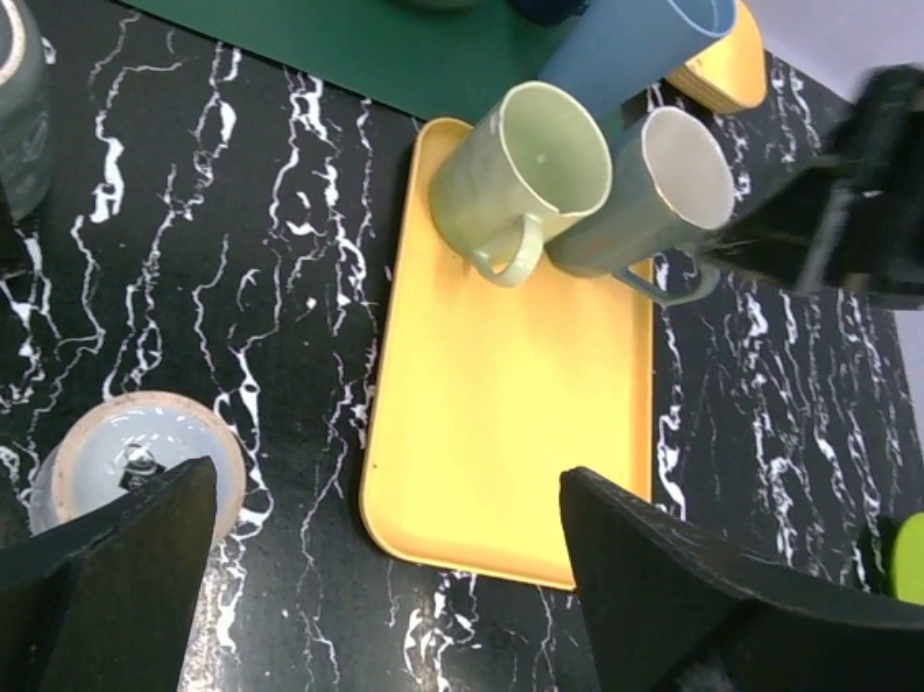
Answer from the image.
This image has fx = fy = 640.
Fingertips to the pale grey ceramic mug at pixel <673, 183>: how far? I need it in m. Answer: ~0.335 meters
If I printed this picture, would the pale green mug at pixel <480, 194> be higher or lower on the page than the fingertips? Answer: Higher
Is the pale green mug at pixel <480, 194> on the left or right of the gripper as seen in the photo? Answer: Right
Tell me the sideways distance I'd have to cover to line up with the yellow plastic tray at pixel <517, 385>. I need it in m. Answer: 0.080 meters to the right
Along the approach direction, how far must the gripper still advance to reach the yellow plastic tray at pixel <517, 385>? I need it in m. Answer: ~0.208 meters
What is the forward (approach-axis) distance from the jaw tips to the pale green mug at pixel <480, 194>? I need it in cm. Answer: ~26.0 centimeters
